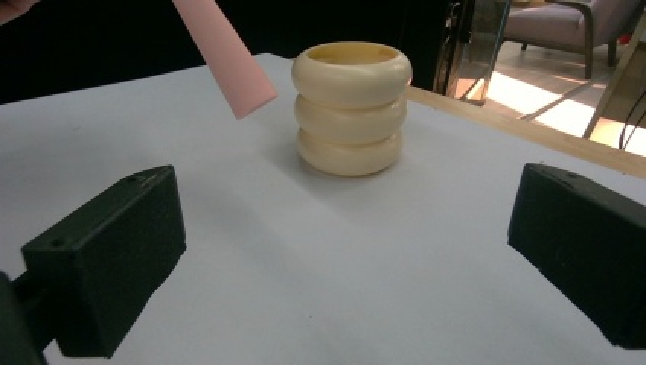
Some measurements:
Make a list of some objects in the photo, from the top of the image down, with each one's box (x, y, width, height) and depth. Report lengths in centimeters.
1. pink armchair: [503, 0, 141, 79], 242.2 cm
2. cream ring: [291, 41, 120, 69], 24.8 cm
3. cream ring: [294, 96, 113, 48], 27.2 cm
4. cream ring: [297, 129, 105, 47], 28.9 cm

